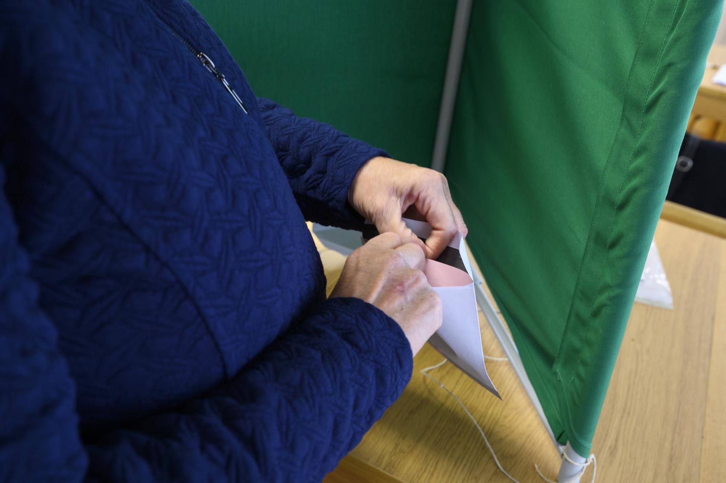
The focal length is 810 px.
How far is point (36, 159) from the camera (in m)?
0.556
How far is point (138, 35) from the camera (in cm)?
63.8
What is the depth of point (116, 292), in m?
0.602
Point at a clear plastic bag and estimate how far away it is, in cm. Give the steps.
Pixel: (654, 282)
Endpoints: (651, 243), (656, 306)
Span in the image = sqrt((656 - 651)^2 + (306 - 243)^2) = 63 px
Actual span ≈ 10.0 cm
Depth = focal length * actual span / span in the image = 810 * 10.0 / 63 = 128.6 cm
